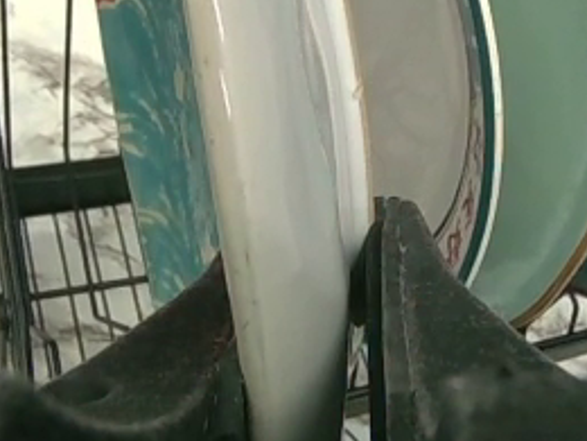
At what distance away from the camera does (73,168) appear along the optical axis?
51.8cm

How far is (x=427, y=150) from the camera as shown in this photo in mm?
263

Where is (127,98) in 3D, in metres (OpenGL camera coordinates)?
(-0.049, 0.037, -0.268)

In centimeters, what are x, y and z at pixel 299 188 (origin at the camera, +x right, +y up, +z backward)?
(0.1, 0.4, -10.0)

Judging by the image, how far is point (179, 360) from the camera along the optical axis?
0.086 meters

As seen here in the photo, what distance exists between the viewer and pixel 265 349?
0.300 ft

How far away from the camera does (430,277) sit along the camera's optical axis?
0.107 meters

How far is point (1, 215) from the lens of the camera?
296 mm

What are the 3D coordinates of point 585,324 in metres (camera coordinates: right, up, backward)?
(0.116, -0.041, -0.350)

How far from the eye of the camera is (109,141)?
61.4 centimetres

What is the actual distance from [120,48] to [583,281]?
0.640ft

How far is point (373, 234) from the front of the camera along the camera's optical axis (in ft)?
0.430

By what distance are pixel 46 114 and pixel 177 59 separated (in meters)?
0.404

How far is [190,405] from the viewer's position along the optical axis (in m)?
0.070
